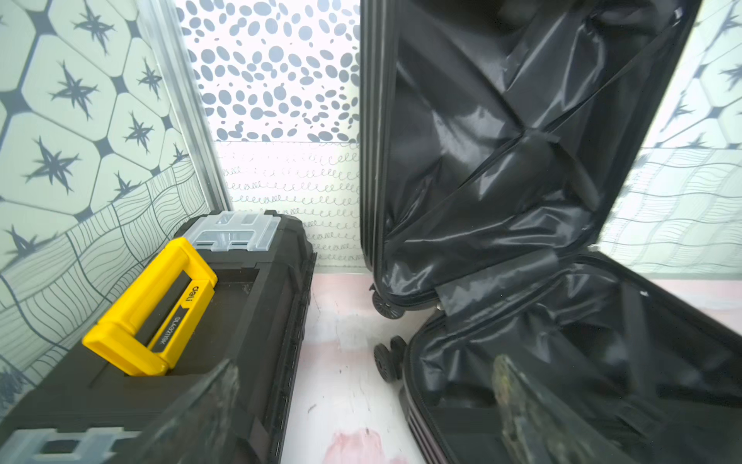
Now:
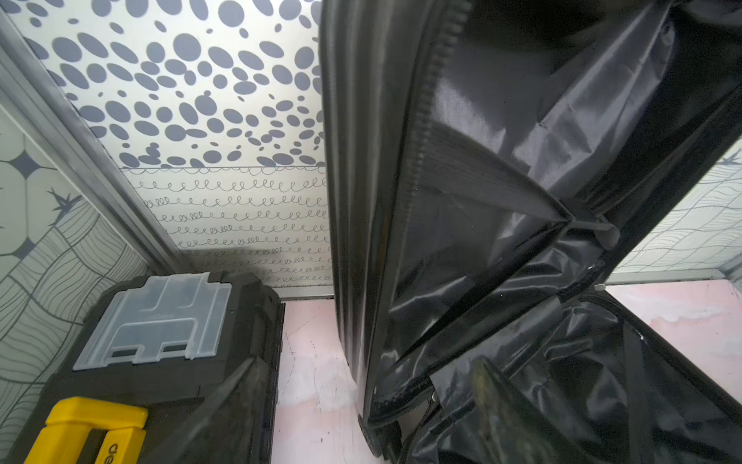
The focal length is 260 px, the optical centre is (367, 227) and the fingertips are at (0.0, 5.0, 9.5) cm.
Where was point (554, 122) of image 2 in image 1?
[518, 89]
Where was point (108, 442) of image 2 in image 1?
[192, 284]
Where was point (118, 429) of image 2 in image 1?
[199, 279]
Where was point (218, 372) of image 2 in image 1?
[270, 257]
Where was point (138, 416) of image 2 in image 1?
[212, 275]
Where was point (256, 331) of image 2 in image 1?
[297, 247]
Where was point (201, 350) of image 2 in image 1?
[258, 246]
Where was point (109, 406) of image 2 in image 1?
[199, 253]
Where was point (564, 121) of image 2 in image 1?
[525, 88]
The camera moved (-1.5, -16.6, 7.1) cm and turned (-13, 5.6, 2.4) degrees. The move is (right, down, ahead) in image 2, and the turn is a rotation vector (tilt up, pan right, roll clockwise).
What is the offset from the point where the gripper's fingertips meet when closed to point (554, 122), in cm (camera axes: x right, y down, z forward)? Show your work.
In image 1: (518, 89)
Lens distortion: small
Without the rotation = (518, 89) rotated by (13, -5.6, -2.4) degrees = (499, 5)
Disparity in y = 5 - 122 = -117 px
Pixels from centre = 5 - 227 = -222 px
Depth = (focal length * move down - pixels from centre * move ahead) / disparity = (260 * (-16.6) - (-222) * 7.1) / (-117) = (-4316 - (-1576.2)) / (-117) = -2739.8 / (-117) = 23.4 cm
Right of the camera: about 16.9 cm
Down from the camera: about -8.8 cm
From the fingertips = (right, down, depth) - fingertips = (16.9, -8.8, 23.4) - (0.0, 5.0, 9.5) = (16.9, -13.8, 13.9) cm
If I closed now, would that point be between the fingertips? no
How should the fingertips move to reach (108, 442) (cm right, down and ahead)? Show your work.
In image 1: (192, 284)
Lens distortion: small
Without the rotation = (192, 284) rotated by (13, -5.6, -2.4) degrees = (160, 234)
Disparity in y = 234 - 442 = -208 px
Pixels from centre = 234 - 227 = 7 px
Depth = (focal length * move down - pixels from centre * move ahead) / disparity = (260 * (-16.6) - 7 * 7.1) / (-208) = (-4316 - 49.7) / (-208) = -4365.7 / (-208) = 21.0 cm
Right of the camera: about -21.1 cm
Down from the camera: about 16.4 cm
From the fingertips = (right, down, depth) - fingertips = (-21.1, 16.4, 21.0) - (0.0, 5.0, 9.5) = (-21.1, 11.4, 11.5) cm
If I closed now, would that point be between the fingertips? no
